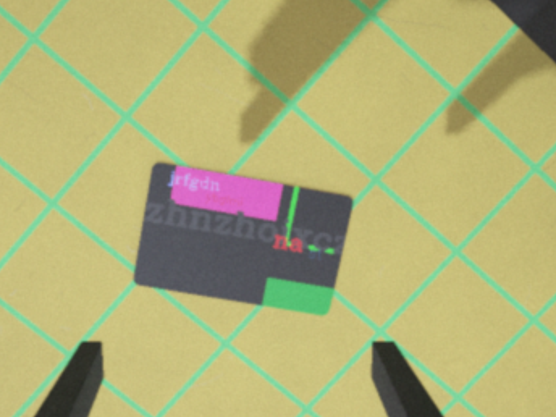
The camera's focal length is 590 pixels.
Straight-line distance, the card at [241, 240] to the spot at pixel [269, 345]: 5 cm.
Straight-line distance, the spot at pixel [282, 117] to the spot at pixel [231, 131]: 2 cm.
Straight-line distance, the spot at pixel [485, 369] to the spot at pixel [293, 120]: 14 cm.
Straight-line distance, the spot at pixel [26, 176] to the spot at pixel [474, 141]: 19 cm.
The distance from the camera to the card at [241, 240] is 25 cm.
Between the spot at pixel [26, 176] and the spot at pixel [485, 369], the one closer to the camera is the spot at pixel [26, 176].
The spot at pixel [231, 131] lies at roughly 24 cm from the camera.
